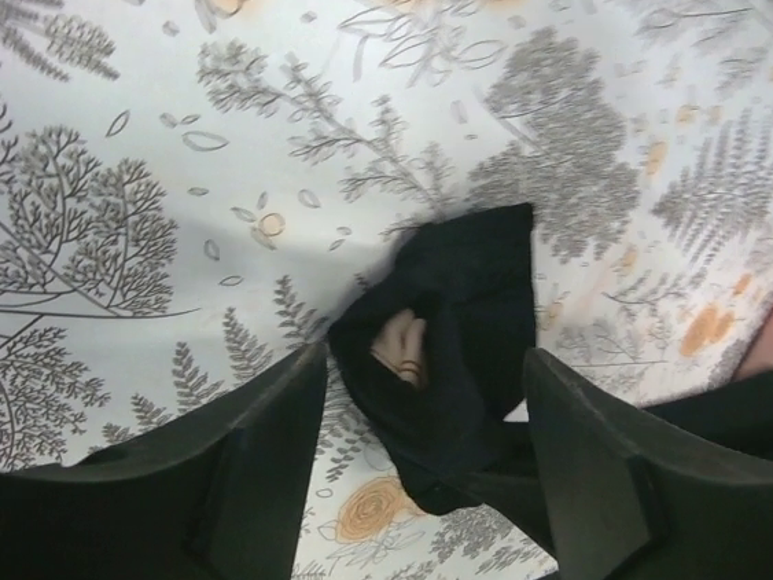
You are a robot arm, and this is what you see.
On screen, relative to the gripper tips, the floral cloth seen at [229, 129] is higher.
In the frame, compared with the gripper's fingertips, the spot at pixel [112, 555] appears lower.
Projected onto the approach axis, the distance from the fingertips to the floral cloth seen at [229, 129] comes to 5 cm.
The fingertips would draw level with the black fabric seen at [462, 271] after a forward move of 5 cm.
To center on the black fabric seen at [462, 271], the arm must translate right.
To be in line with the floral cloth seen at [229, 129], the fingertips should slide 5 cm to the left.
